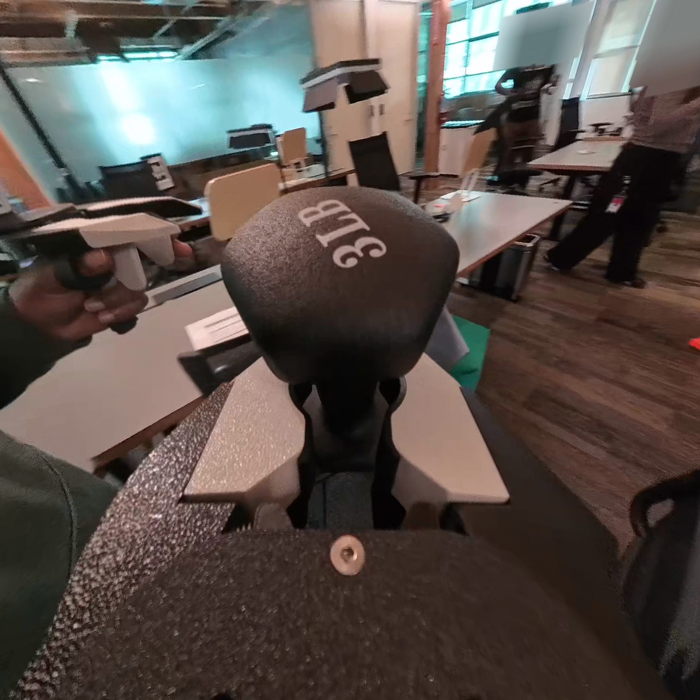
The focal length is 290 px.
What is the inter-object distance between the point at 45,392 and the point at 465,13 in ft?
25.230

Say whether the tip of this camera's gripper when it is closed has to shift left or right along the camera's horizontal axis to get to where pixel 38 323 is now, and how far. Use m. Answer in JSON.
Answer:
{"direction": "left", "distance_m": 0.280}

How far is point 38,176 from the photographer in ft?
9.843

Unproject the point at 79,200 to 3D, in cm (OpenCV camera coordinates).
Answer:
(-148.7, -82.2, 161.3)

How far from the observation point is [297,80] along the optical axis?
13.812ft

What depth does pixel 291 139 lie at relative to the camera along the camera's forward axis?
7.679ft

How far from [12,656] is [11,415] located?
89.6cm

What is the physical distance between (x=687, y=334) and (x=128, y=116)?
5388 millimetres

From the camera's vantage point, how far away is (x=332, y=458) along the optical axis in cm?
12.2

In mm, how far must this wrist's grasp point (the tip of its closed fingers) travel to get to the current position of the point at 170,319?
1018

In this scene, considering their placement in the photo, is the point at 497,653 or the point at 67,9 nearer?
the point at 497,653

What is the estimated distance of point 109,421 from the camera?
0.652m

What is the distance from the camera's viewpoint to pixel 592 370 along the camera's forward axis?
5.302 feet

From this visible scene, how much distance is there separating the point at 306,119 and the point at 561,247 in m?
4.197

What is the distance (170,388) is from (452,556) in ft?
2.645

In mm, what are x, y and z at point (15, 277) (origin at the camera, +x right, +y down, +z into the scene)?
(-292, -63, 257)

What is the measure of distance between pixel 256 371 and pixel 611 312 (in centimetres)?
260.7

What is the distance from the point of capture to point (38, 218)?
0.751 ft

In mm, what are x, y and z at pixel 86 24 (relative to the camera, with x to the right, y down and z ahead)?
(-2730, -3381, 3048)

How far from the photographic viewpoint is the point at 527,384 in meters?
1.595

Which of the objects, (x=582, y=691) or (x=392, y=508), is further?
(x=392, y=508)

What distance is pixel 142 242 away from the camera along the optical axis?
0.910 feet

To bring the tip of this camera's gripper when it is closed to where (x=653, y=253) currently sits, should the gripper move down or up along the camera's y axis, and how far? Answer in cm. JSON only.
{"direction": "up", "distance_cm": 81.7}

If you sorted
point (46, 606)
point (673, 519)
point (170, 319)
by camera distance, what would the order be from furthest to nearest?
point (170, 319), point (673, 519), point (46, 606)

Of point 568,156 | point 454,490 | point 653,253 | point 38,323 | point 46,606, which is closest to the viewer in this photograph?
point 454,490

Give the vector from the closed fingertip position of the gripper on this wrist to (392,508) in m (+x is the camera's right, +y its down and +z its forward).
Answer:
(0.019, 0.085, -0.022)
